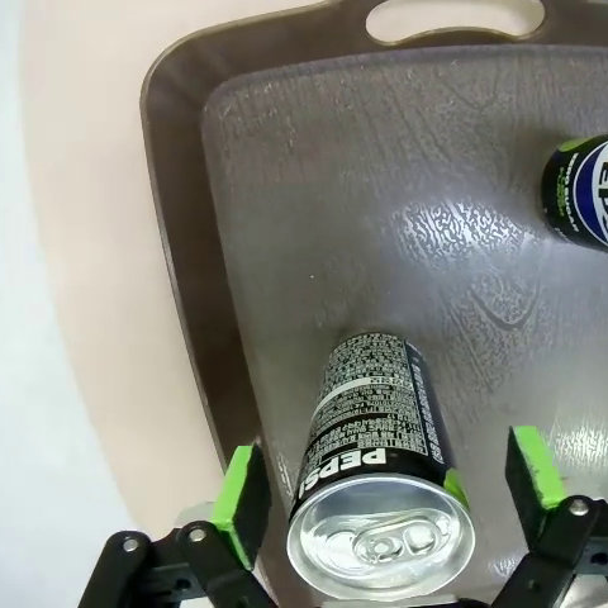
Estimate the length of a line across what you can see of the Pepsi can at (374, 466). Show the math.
Real size ≈ 4.4 cm
Edges: (302, 466), (451, 466)
Apparent size = 451 − 302 = 149 px
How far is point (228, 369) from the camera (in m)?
0.213
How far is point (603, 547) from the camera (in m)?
0.085
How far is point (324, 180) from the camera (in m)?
0.197
